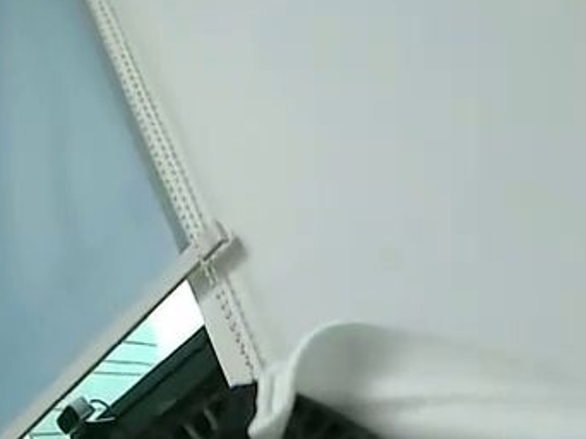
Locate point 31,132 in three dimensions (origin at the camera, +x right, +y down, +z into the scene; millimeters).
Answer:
(-345, -114, 1042)

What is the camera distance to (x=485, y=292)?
1.909ft

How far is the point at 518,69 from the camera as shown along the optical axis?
591 millimetres

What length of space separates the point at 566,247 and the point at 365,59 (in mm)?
247

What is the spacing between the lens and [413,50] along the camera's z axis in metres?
0.653

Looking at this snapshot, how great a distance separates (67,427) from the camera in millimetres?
952

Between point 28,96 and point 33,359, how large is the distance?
1.145ft

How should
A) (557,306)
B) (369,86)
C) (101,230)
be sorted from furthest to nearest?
(101,230)
(369,86)
(557,306)

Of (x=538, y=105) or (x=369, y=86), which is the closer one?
(x=538, y=105)

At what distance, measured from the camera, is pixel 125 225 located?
895 millimetres

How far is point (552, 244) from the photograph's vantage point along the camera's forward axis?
0.554 metres

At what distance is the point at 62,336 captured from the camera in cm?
95.1

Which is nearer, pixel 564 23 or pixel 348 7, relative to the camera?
pixel 564 23

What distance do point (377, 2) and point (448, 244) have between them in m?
0.226

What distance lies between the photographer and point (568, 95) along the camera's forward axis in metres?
0.564

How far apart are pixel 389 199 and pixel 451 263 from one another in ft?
0.263

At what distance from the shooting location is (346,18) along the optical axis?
702mm

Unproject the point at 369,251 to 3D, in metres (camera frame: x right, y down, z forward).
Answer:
(0.065, 0.027, 0.652)

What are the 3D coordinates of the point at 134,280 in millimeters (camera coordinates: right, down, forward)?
(-179, 69, 876)

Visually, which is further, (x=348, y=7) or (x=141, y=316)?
(x=141, y=316)

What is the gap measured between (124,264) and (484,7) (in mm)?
491

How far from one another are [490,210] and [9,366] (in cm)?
70.6

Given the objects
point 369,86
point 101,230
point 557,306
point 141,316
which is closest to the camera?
point 557,306
